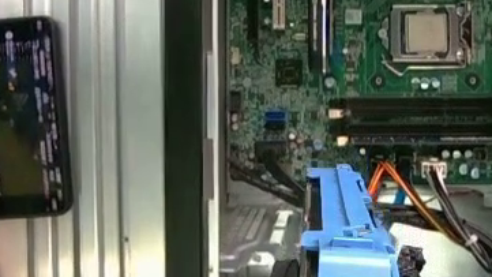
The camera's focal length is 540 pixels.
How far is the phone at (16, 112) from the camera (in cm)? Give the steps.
True span ≈ 16.4 cm
Edges: (9, 20), (26, 217)
Apparent span = √((26 − 9)² + (217 − 20)²) = 198 px
Depth = focal length × true span ÷ apparent span = 540 × 16.4 ÷ 198 = 44.7 cm
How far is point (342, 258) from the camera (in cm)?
12.9
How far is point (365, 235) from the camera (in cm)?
15.3
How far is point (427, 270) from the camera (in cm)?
44.4
